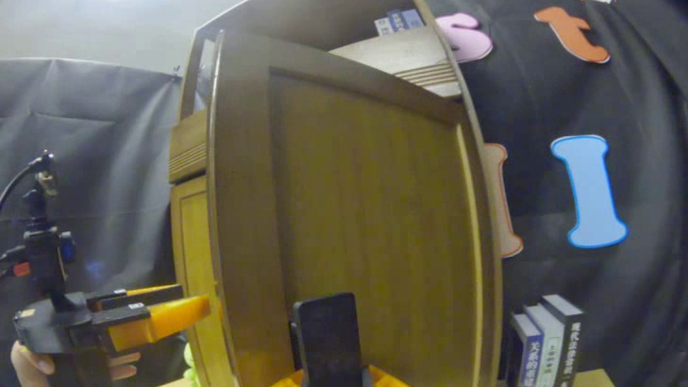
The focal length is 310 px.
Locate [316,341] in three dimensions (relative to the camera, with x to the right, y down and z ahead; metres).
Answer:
(-0.012, 0.071, 0.115)

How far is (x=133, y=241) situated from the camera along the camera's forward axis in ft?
3.224

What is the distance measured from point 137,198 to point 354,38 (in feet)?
3.484

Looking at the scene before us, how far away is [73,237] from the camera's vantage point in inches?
30.08

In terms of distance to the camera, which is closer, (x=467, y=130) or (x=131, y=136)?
(x=467, y=130)

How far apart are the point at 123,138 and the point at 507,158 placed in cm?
142.6

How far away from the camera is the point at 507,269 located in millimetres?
649

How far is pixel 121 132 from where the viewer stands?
3.449 ft

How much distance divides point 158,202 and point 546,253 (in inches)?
52.04

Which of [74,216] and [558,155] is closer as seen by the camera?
[558,155]

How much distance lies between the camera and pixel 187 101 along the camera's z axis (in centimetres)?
65.6

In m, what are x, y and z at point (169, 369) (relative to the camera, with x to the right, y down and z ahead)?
(-0.692, 0.746, 0.843)

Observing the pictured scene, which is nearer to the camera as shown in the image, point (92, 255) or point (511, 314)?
point (511, 314)

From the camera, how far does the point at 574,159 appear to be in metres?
0.609

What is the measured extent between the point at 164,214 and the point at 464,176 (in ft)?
3.605

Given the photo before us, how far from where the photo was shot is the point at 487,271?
0.309m

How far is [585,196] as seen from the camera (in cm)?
58.6

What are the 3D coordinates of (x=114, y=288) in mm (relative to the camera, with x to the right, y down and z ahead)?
(-852, 353, 830)

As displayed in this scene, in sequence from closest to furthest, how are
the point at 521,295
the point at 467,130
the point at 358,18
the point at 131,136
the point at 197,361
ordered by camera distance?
1. the point at 467,130
2. the point at 197,361
3. the point at 521,295
4. the point at 358,18
5. the point at 131,136

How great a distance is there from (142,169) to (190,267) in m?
0.812

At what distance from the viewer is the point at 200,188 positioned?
540 millimetres

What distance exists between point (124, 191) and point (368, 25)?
3.744ft

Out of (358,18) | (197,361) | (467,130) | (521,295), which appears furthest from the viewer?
(358,18)
